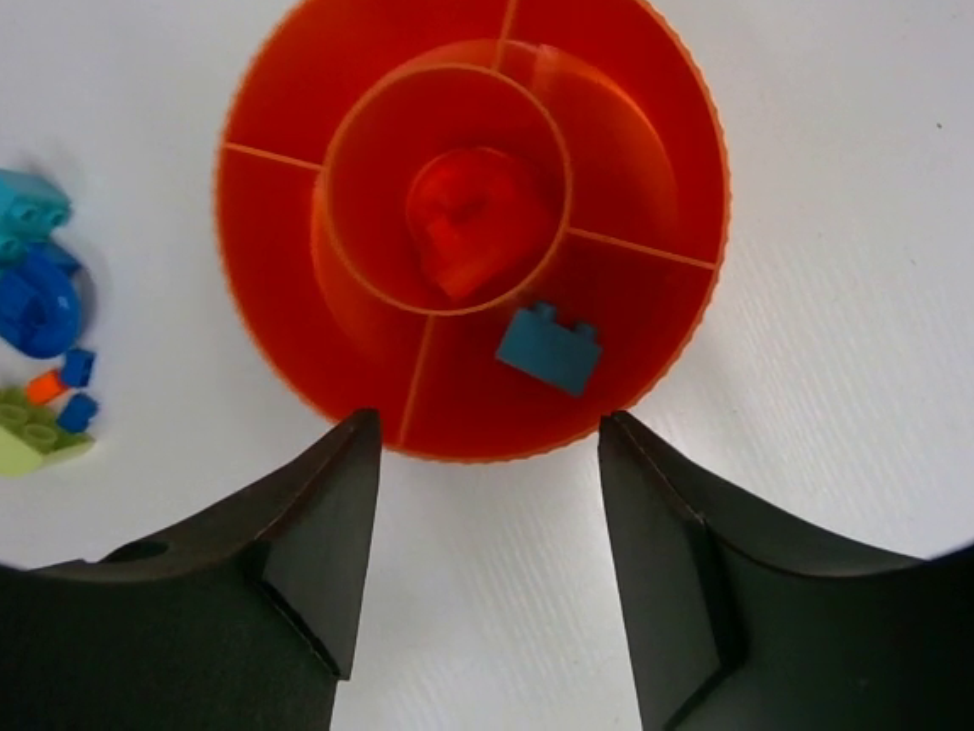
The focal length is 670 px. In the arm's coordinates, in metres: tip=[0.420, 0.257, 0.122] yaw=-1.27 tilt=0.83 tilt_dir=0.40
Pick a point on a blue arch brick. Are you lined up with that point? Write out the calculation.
Blue arch brick: pixel (7, 212)
Where the gripper would land if lowered straight down: (510, 397)
Offset right in the image ≈ -0.212 m
Offset up in the image ≈ 0.069 m
Image right, in the arm's axes = (cos(yaw), sin(yaw)) = (cos(-1.27), sin(-1.27)) = (0.296, -0.955)
Image up, in the arm's axes = (-sin(yaw), cos(yaw)) = (0.955, 0.296)
Move = offset right × image right + offset up × image up = -0.212 × (0.296, -0.955) + 0.069 × (0.955, 0.296) = (0.003, 0.223) m
New position = tip + move = (0.420, 0.257) + (0.003, 0.223) = (0.423, 0.480) m
Length of the move = √(0.003² + 0.223²) = 0.223 m
Lined up (within 0.02 m)? 0.223 ≥ 0.02, so no
